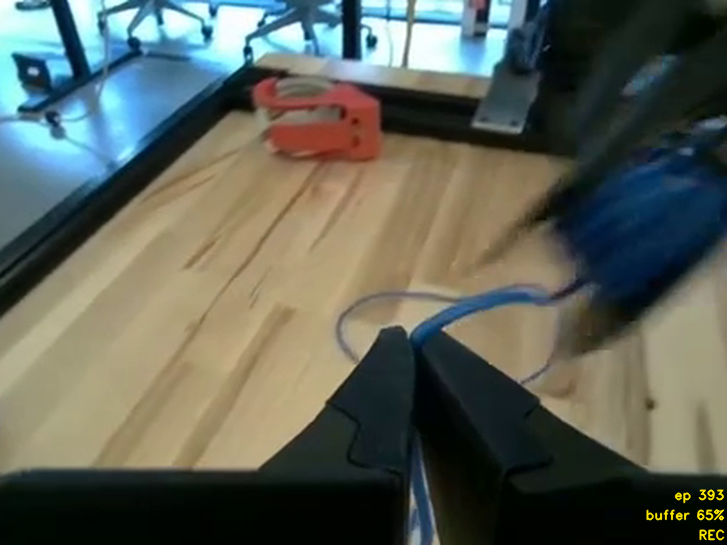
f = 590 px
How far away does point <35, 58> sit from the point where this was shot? about 271.7 cm
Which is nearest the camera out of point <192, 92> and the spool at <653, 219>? the spool at <653, 219>
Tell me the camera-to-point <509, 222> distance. about 50.3 cm
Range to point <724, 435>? about 34.3 cm
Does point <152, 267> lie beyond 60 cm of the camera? no
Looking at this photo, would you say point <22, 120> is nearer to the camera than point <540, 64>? no
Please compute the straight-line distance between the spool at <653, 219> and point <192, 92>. about 284.7 cm
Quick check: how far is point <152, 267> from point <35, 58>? about 284.7 cm
